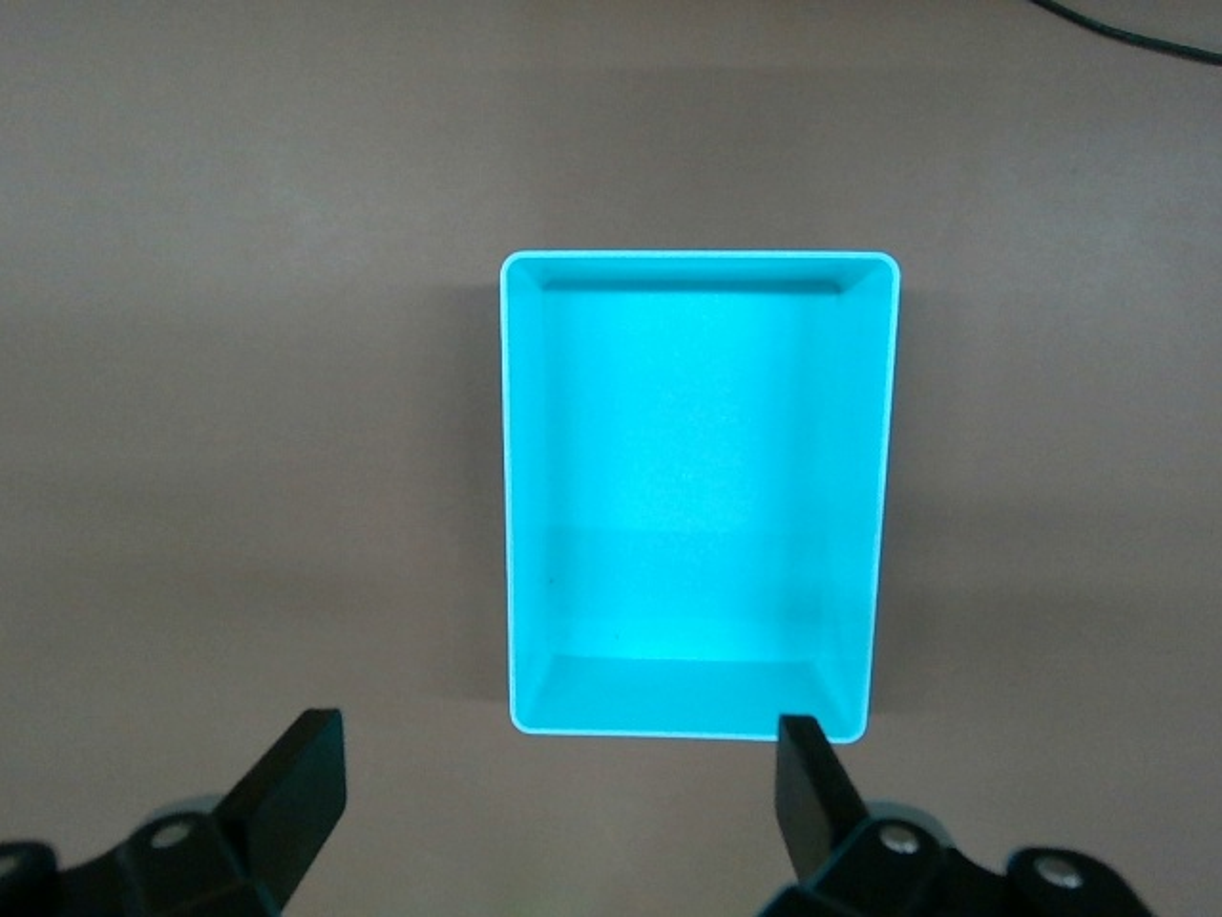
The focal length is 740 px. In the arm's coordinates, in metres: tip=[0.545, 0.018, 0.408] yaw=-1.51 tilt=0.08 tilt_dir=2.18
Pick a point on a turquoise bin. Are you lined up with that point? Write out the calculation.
Turquoise bin: pixel (697, 396)
Where the gripper would land: (631, 456)
Gap right in the picture ≈ 0.050 m
Gap up in the picture ≈ 0.046 m
Picture right, in the arm's axes = (cos(yaw), sin(yaw)) = (cos(-1.51), sin(-1.51)) = (0.061, -0.998)
Picture up, in the arm's axes = (-sin(yaw), cos(yaw)) = (0.998, 0.061)
Move = gap right × picture right + gap up × picture up = 0.050 × (0.061, -0.998) + 0.046 × (0.998, 0.061) = (0.049, -0.047) m
Goal = tip + move = (0.545, 0.018) + (0.049, -0.047) = (0.594, -0.029) m
Distance to move = √(0.049² + (-0.047)²) = 0.068 m
Lined up (within 0.02 m)? 0.068 ≥ 0.02, so no
